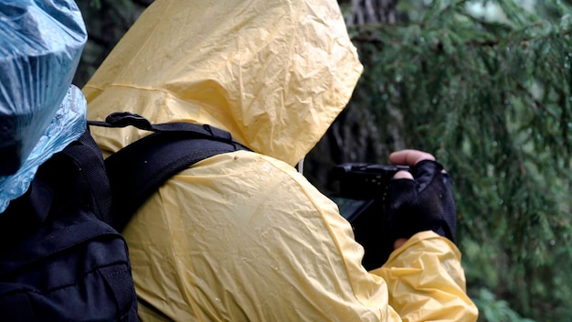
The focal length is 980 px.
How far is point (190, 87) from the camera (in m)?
1.05
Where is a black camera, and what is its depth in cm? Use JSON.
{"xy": [366, 206], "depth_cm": 121.4}
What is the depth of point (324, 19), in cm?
115.7
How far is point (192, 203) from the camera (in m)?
0.95
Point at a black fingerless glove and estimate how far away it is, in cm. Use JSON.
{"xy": [422, 203], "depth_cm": 117.7}
